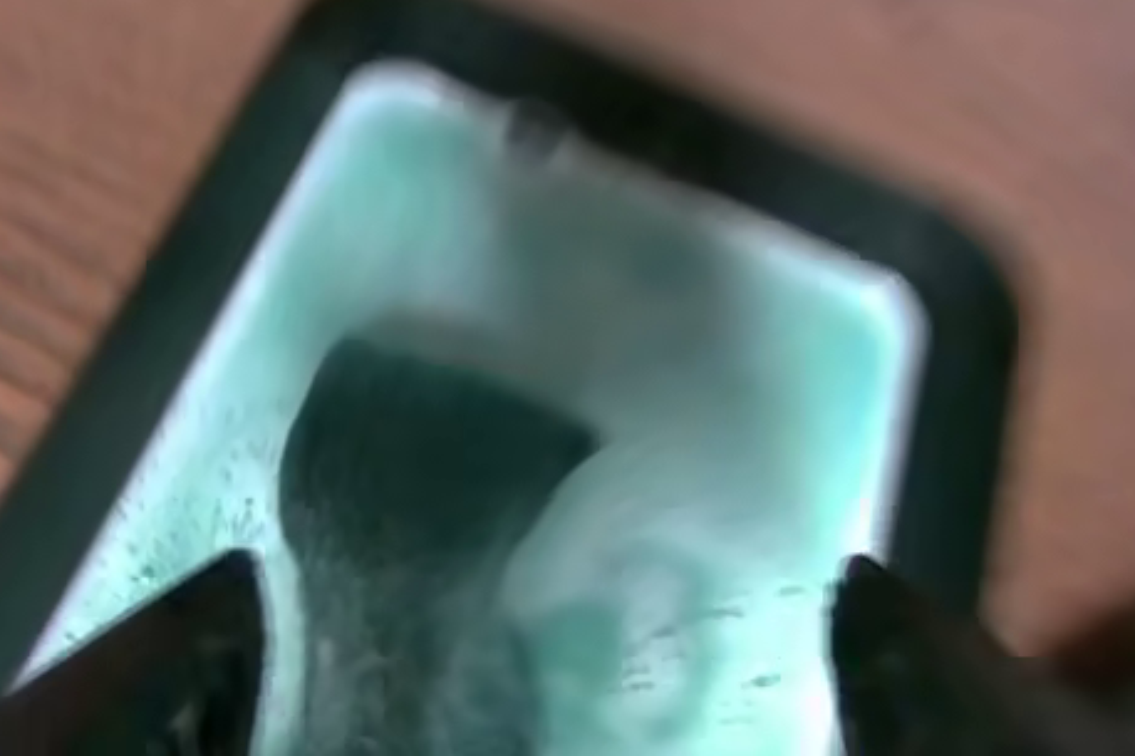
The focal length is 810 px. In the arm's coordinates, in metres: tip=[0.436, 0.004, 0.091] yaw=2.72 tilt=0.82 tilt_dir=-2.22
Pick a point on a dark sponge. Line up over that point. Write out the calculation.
Dark sponge: pixel (407, 487)
Where the gripper would land: (445, 592)
Offset right in the image ~ -0.011 m
Offset up in the image ~ 0.024 m
Image right, in the arm's axes = (cos(yaw), sin(yaw)) = (cos(2.72), sin(2.72)) = (-0.912, 0.409)
Image up, in the arm's axes = (-sin(yaw), cos(yaw)) = (-0.409, -0.912)
Move = offset right * image right + offset up * image up = -0.011 * (-0.912, 0.409) + 0.024 * (-0.409, -0.912) = (0.000, -0.026) m
Goal = tip + move = (0.436, 0.004) + (0.000, -0.026) = (0.436, -0.022) m
Length of the move = sqrt(0.000**2 + (-0.026)**2) = 0.026 m
Lined up already (within 0.02 m)? 0.026 >= 0.02, so no
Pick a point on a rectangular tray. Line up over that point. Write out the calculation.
Rectangular tray: pixel (940, 335)
Where the gripper would land: (445, 592)
Offset right in the image ~ 0.130 m
Offset up in the image ~ 0.067 m
Image right, in the arm's axes = (cos(yaw), sin(yaw)) = (cos(2.72), sin(2.72)) = (-0.912, 0.409)
Image up, in the arm's axes = (-sin(yaw), cos(yaw)) = (-0.409, -0.912)
Move = offset right * image right + offset up * image up = 0.130 * (-0.912, 0.409) + 0.067 * (-0.409, -0.912) = (-0.146, -0.008) m
Goal = tip + move = (0.436, 0.004) + (-0.146, -0.008) = (0.290, -0.004) m
Length of the move = sqrt((-0.146)**2 + (-0.008)**2) = 0.146 m
Lined up already (within 0.02 m)? 0.146 >= 0.02, so no
